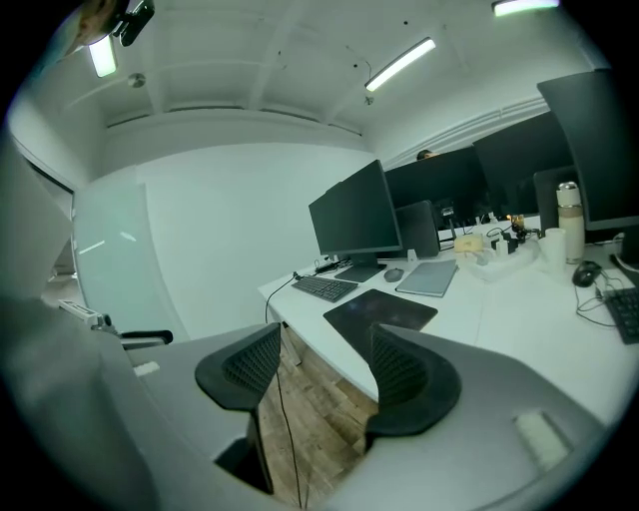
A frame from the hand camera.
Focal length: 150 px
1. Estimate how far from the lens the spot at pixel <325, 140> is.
roughly 262 cm
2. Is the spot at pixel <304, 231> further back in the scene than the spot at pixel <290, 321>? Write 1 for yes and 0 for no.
1
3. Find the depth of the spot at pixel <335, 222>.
roughly 72 cm
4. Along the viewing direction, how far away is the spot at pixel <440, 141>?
roughly 192 cm
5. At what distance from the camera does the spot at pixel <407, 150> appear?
roughly 249 cm
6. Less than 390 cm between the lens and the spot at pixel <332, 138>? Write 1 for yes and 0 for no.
1
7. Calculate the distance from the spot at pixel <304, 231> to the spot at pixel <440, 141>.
roughly 296 cm
